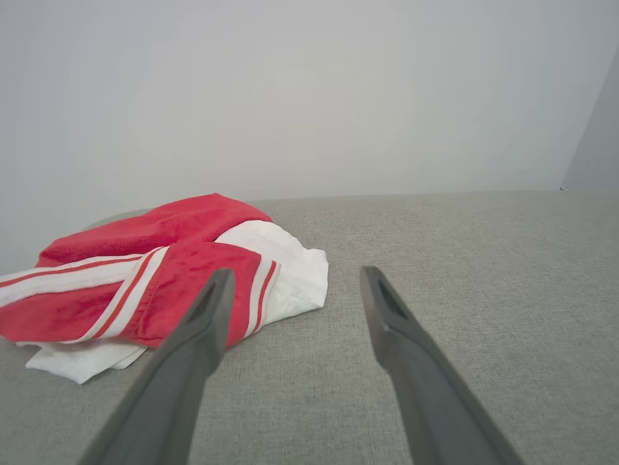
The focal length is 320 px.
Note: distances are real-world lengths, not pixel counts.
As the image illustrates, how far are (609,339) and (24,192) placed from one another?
0.838 metres

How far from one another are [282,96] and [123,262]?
16.26 inches

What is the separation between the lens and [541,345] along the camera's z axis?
0.733 ft

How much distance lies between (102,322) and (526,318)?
297mm

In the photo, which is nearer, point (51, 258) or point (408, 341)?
point (408, 341)

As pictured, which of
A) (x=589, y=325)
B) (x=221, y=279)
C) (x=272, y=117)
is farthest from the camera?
(x=272, y=117)

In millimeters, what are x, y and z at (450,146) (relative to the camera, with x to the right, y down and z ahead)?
(272, -166, 614)

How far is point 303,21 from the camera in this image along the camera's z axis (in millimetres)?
476

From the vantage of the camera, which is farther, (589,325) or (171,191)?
(171,191)

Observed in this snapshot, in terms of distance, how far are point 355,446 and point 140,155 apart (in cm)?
56.3

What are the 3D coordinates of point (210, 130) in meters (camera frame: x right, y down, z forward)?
(-0.174, -0.179, 0.548)

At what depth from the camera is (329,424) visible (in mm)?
190

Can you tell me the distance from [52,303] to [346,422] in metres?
0.193

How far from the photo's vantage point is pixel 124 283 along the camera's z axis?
20.6cm

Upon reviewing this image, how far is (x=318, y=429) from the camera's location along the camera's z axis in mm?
188

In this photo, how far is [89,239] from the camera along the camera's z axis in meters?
0.235

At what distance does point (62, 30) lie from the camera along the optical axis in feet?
1.441

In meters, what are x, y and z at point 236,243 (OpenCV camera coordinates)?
(-0.060, 0.009, 0.261)

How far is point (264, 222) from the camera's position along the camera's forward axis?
28.5 centimetres

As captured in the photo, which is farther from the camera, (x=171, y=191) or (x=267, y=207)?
(x=171, y=191)

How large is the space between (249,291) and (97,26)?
0.495 m

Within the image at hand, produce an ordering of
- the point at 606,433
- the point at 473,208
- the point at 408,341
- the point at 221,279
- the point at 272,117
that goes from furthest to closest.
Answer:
the point at 272,117 → the point at 473,208 → the point at 606,433 → the point at 221,279 → the point at 408,341

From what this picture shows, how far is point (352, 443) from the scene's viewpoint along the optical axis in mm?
182
